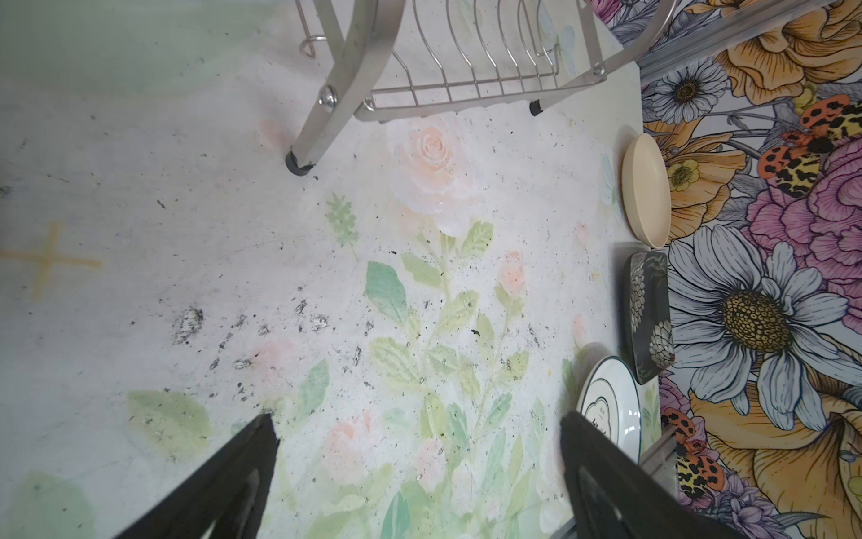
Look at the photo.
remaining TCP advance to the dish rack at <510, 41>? 36.4 cm
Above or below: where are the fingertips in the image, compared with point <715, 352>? below
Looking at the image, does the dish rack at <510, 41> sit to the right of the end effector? yes
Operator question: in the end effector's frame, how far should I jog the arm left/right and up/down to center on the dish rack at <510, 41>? right by 11.1 cm, up by 14.2 cm
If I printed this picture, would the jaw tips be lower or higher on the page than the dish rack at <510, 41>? lower
